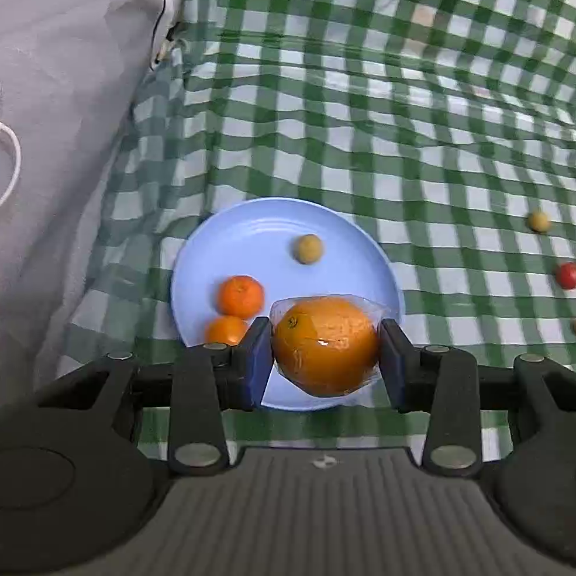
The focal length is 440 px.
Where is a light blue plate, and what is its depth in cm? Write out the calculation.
Pixel: (250, 237)
Edge pixels: (172, 277), (384, 253)
Size in the image = sqrt((384 - 172)^2 + (277 - 253)^2) = 213 px
Real size: about 18.7 cm
Distance from the camera = focal length * real size / size in the image = 440 * 18.7 / 213 = 38.6 cm
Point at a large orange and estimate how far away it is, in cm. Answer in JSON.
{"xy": [325, 343], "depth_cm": 12.2}
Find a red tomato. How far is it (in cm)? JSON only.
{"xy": [568, 275], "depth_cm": 45.4}
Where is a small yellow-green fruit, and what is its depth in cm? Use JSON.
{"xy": [309, 248], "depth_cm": 38.4}
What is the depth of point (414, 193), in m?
0.487
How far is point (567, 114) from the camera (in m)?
0.678
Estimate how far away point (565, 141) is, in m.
0.619
